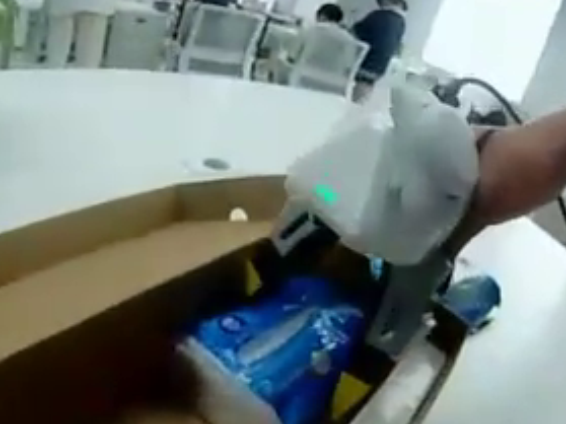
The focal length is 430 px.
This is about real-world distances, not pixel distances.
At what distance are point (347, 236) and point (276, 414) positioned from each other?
0.371 ft

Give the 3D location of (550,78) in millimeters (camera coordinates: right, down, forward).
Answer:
(3208, -1788, 4374)

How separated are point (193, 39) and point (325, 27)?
101.4cm

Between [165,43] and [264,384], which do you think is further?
[165,43]

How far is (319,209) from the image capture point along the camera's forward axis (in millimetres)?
185

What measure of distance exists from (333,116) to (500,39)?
5.053m

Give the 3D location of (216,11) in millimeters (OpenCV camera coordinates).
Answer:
(-444, -1360, 2646)

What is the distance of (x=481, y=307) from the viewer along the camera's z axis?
41.7 cm

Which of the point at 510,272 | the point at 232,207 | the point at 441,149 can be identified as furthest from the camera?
the point at 510,272

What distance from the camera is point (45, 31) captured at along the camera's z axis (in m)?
2.344

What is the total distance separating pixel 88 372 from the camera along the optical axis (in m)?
0.204

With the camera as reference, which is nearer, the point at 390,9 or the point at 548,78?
the point at 390,9

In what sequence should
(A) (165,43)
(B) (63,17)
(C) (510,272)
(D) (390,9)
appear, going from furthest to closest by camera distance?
(D) (390,9) → (A) (165,43) → (B) (63,17) → (C) (510,272)

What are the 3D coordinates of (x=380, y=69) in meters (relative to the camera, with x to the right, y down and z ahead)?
(0.814, -1.241, 3.507)

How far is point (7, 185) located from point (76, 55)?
99.56 inches

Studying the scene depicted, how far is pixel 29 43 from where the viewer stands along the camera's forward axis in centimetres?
265.8

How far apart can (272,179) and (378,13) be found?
3.541m

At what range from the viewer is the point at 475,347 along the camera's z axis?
403 mm

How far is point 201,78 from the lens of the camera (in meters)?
1.097

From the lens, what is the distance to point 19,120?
59.9 centimetres

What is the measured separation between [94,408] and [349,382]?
0.157 meters

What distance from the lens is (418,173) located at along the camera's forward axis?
16.2 centimetres

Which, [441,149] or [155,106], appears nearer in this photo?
[441,149]
